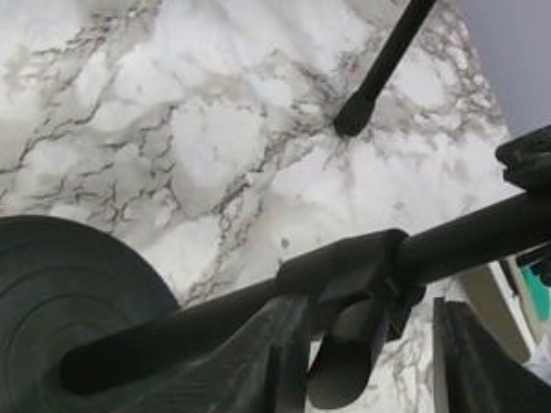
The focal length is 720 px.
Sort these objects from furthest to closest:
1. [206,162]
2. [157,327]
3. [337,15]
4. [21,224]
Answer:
1. [337,15]
2. [206,162]
3. [21,224]
4. [157,327]

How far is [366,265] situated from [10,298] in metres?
0.127

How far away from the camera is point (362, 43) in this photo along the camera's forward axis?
19.70 inches

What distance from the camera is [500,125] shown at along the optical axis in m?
0.654

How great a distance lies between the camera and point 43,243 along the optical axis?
25.2cm

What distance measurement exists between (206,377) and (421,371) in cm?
34.9

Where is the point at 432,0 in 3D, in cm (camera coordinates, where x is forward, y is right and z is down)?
(39.6, 8.8, -11.5)

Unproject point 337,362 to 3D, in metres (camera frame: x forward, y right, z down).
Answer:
(0.142, 0.012, 0.031)

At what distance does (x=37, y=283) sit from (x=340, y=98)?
0.259 metres

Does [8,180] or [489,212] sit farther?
[8,180]

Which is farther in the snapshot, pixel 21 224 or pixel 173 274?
pixel 173 274

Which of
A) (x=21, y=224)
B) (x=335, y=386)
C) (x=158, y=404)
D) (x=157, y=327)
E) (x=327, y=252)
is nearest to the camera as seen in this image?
(x=158, y=404)

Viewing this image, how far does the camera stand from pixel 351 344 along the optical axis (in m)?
0.143

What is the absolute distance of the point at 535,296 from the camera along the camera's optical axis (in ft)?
1.753

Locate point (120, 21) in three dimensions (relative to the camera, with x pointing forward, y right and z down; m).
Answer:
(0.337, -0.067, -0.082)

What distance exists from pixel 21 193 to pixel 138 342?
8.7cm

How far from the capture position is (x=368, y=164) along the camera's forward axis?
455 mm

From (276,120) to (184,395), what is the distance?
31.4 centimetres

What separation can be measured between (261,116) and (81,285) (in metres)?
0.164

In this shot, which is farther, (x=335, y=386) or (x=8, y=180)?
(x=8, y=180)

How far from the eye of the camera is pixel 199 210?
13.24 inches

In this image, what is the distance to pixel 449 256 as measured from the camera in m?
0.153

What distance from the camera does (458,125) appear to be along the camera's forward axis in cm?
57.8
